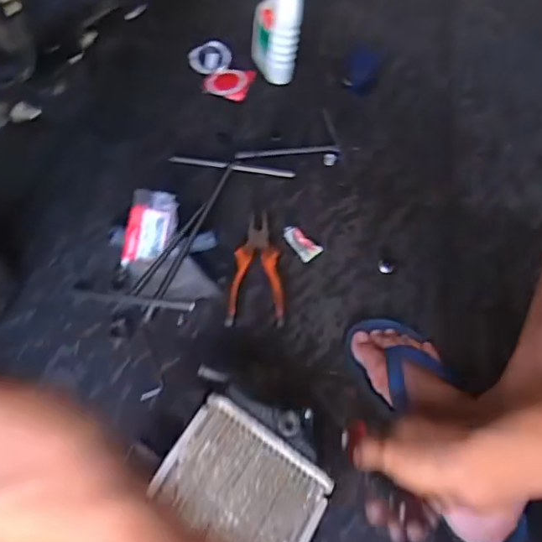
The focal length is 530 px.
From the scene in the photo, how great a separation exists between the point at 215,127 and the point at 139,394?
0.420 meters

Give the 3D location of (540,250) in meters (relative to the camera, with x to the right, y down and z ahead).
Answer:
(0.387, -0.033, 0.763)

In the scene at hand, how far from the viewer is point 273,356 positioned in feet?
2.163

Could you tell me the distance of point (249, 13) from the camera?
1.067 meters

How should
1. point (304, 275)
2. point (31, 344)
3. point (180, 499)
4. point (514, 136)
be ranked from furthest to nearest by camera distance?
point (514, 136) > point (304, 275) > point (31, 344) > point (180, 499)

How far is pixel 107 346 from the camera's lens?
2.122 feet

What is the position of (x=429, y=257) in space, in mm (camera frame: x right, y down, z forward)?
(225, -23, 757)

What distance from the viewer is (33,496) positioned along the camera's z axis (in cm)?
21.9

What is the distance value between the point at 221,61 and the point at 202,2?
0.617 ft

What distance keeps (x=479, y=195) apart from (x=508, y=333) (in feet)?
0.754

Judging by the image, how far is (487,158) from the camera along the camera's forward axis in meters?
0.848

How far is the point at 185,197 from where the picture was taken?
2.570ft

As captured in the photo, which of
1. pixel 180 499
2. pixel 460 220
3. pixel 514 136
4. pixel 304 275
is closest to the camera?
pixel 180 499

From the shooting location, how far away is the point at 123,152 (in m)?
0.802

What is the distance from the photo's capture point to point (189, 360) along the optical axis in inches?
25.47

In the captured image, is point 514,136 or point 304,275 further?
point 514,136

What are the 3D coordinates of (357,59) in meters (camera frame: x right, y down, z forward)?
(0.164, -0.400, 0.948)

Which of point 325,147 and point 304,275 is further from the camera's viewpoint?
point 325,147

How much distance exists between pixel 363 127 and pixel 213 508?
60.7 centimetres

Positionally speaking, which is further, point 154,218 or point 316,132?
point 316,132

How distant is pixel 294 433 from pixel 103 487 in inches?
12.80

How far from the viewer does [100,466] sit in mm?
230

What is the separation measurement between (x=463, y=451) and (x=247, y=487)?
0.197 m
